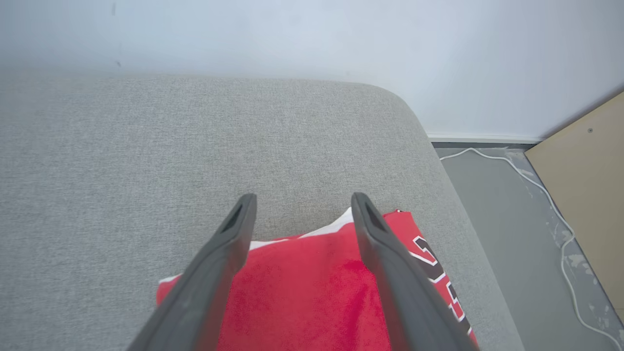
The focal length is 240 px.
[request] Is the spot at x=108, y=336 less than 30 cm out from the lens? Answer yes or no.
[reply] yes
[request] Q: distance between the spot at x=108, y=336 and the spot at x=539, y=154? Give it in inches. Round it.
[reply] Close to 48 in.
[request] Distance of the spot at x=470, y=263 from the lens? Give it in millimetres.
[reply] I'd say 252 mm.
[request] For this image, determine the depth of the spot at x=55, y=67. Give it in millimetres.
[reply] Approximately 354 mm.
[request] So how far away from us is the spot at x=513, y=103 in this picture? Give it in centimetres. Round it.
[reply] I'd say 64 cm.
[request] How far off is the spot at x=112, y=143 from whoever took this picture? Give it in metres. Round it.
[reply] Approximately 0.21 m.
